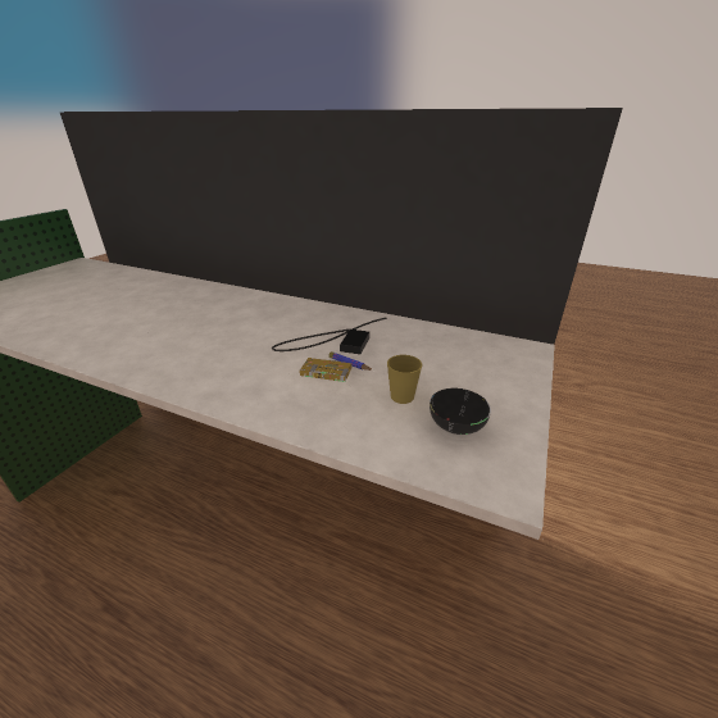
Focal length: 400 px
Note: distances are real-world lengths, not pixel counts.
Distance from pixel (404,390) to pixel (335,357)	24.4 cm
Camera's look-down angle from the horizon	31°
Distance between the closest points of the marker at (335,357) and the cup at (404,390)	8.3 cm
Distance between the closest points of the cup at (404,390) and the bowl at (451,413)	4.9 cm
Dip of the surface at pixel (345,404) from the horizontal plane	0°
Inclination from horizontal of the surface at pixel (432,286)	90°
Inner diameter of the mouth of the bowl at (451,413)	11.3 cm
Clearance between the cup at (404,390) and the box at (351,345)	17.6 cm
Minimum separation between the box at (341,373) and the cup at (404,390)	11.3 cm
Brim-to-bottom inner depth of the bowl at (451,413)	4.6 cm
